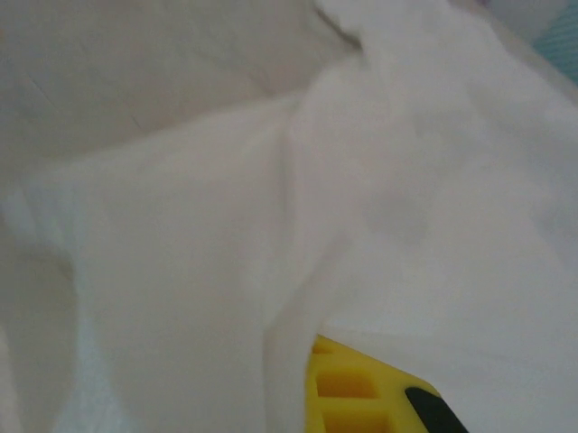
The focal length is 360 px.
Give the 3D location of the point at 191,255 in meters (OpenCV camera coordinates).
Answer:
(-0.064, 0.026, 0.245)

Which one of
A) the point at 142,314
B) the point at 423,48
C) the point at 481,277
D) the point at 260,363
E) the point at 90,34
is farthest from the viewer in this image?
the point at 423,48

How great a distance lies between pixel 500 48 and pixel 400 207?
294 millimetres

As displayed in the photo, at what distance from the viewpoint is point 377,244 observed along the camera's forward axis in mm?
270

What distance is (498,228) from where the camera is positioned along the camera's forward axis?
0.293 metres

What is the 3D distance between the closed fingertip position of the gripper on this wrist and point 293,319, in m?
0.141

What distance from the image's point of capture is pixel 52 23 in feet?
1.120

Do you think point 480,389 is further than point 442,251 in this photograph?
No

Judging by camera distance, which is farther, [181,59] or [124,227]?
[181,59]

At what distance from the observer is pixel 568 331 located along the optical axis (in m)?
0.256

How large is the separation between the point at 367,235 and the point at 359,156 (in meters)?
0.078

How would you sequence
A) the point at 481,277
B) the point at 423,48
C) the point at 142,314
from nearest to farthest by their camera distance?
the point at 142,314, the point at 481,277, the point at 423,48

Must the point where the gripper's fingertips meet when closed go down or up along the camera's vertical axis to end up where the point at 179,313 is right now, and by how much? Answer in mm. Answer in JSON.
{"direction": "down", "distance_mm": 26}

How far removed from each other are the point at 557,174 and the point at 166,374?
0.377m

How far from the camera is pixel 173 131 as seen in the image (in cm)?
29.6

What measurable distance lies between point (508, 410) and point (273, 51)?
0.361 metres

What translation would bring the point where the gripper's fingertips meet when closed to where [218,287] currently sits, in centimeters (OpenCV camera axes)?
(-4.6, 1.1, 14.3)

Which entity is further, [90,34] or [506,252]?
[90,34]

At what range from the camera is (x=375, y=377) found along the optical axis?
68mm

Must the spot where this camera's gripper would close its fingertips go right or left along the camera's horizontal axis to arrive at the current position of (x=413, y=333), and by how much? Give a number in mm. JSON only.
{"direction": "right", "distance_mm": 85}

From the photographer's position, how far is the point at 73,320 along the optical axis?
0.703 ft

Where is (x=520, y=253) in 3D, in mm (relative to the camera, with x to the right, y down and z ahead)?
(190, 29, 284)

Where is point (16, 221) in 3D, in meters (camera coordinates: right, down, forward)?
(-0.183, 0.003, 0.239)

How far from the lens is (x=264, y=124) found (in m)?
0.314

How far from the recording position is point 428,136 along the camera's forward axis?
1.100 ft

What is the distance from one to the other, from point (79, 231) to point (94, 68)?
0.170m

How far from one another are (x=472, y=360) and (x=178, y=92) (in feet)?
1.038
